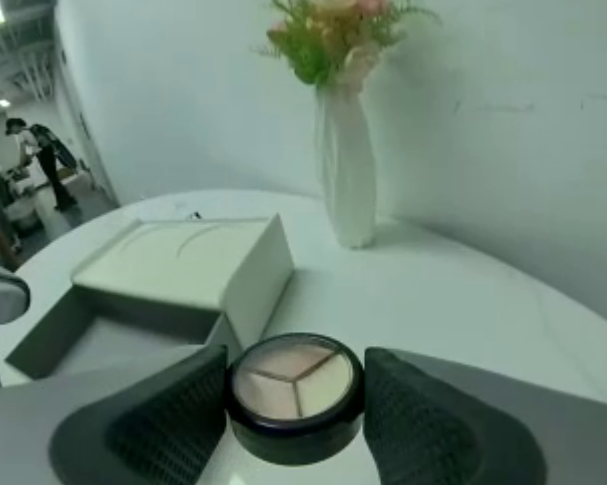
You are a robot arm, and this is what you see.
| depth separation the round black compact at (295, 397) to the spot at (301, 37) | 17.4 cm |
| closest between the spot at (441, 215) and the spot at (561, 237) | the spot at (561, 237) |
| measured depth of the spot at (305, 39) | 26.6 cm |
